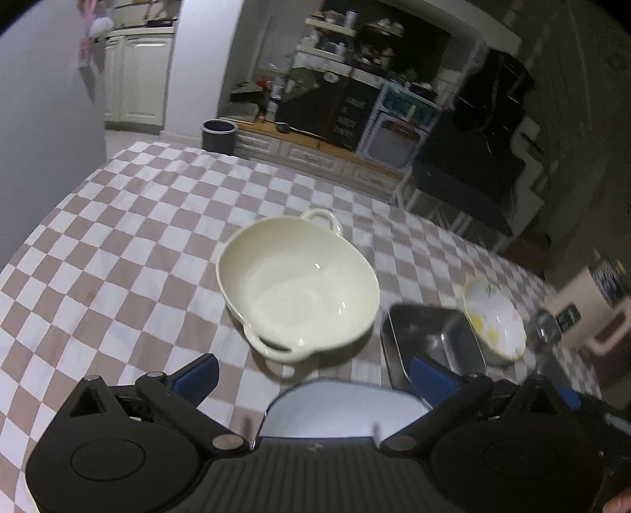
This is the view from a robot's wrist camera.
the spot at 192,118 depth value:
178 centimeters
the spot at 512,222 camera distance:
203 centimeters
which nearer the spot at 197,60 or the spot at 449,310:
the spot at 449,310
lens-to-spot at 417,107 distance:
159 centimeters
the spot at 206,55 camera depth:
141 centimeters
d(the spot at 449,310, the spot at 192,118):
220 centimeters
